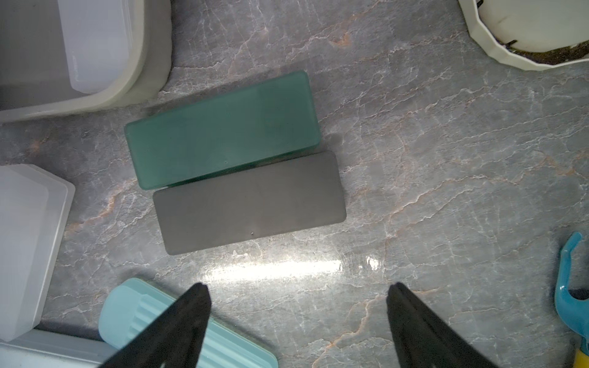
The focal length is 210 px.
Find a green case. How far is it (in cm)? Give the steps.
Pixel: (207, 138)
Endpoints: (132, 160), (313, 106)
Span in pixels = sqrt((313 - 132)^2 + (160 - 106)^2) = 189 px
True span ≈ 18.8 cm
Depth = focal length * true span / span in pixels = 210 * 18.8 / 189 = 20.9 cm
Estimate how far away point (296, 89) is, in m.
0.191
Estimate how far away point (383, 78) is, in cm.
21.0
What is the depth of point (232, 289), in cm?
24.3
